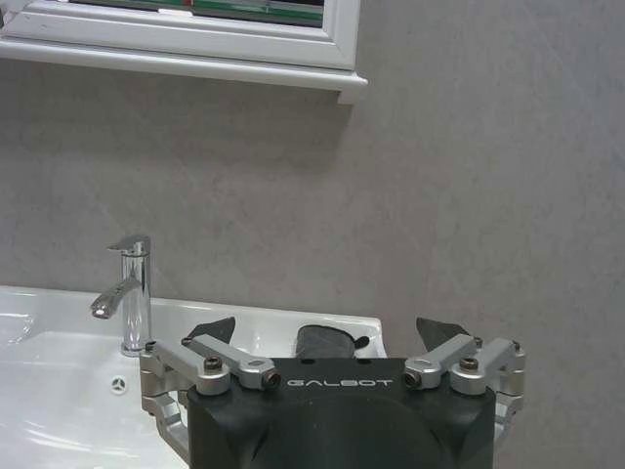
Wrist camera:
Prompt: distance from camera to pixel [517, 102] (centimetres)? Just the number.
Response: 64.0

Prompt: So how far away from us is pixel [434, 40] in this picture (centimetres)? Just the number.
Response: 62.1

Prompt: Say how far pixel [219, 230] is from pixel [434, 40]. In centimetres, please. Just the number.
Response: 47.9

